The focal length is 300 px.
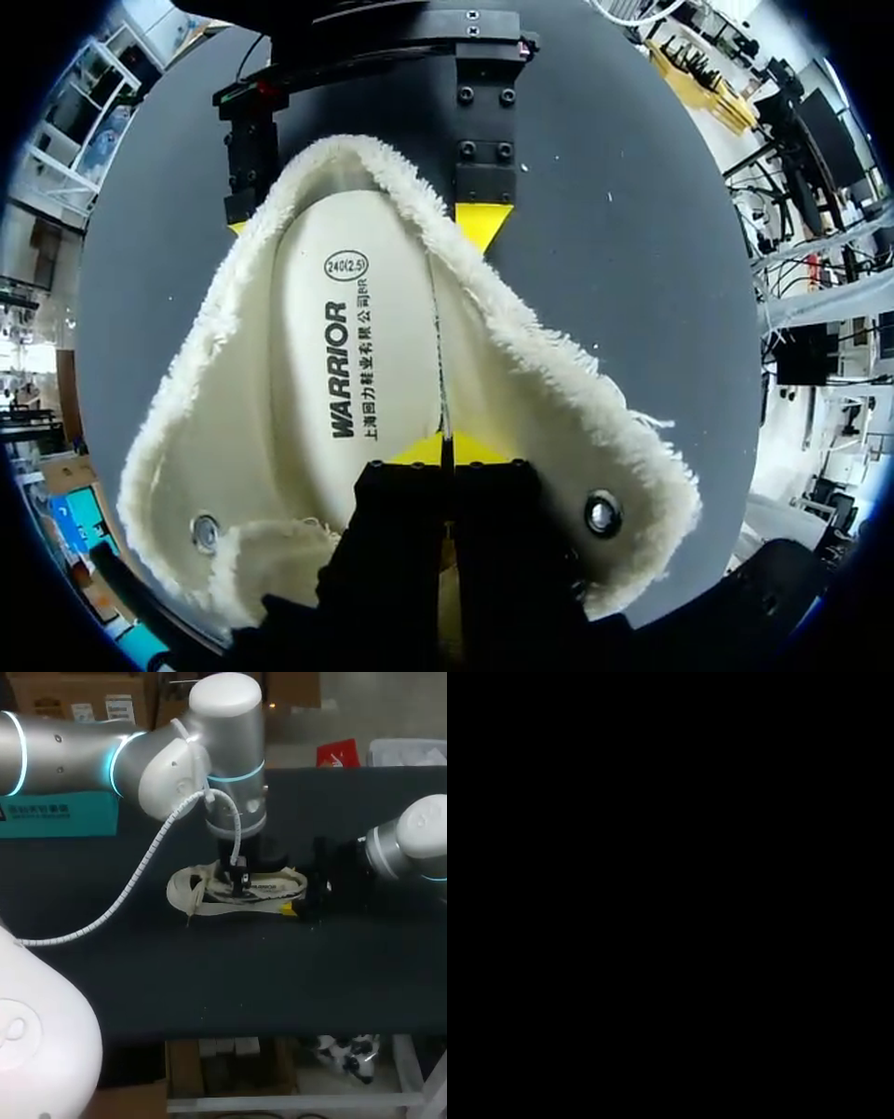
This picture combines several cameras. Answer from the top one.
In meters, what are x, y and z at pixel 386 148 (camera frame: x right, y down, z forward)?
(-0.021, -0.060, 0.085)

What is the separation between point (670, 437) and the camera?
123 mm

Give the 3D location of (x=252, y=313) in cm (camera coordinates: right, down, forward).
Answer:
(-6.5, -0.5, 8.1)

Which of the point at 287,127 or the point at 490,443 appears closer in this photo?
the point at 490,443

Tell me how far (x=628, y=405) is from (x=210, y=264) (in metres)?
0.237

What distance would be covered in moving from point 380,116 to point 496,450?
173 mm

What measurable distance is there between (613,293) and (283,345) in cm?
14.6

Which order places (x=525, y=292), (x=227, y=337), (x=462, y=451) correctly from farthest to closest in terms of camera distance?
(x=525, y=292), (x=462, y=451), (x=227, y=337)

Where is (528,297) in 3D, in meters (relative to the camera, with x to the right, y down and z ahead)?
(0.035, -0.014, 0.127)

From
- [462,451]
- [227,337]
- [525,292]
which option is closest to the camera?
[227,337]

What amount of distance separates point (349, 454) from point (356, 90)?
0.200 meters

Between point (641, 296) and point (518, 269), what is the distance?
0.224ft

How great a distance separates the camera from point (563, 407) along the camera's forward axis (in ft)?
0.193

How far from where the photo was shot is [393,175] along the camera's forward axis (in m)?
0.083

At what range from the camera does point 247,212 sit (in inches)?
3.74

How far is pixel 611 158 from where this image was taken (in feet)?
0.439

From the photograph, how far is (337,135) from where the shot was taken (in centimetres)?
8.5

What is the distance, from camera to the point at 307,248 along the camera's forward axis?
99mm

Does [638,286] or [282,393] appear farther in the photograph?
[638,286]

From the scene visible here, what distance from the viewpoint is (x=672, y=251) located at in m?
0.131

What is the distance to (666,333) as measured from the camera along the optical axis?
0.416ft

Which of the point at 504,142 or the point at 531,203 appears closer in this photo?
the point at 504,142

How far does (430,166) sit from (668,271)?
0.458 feet
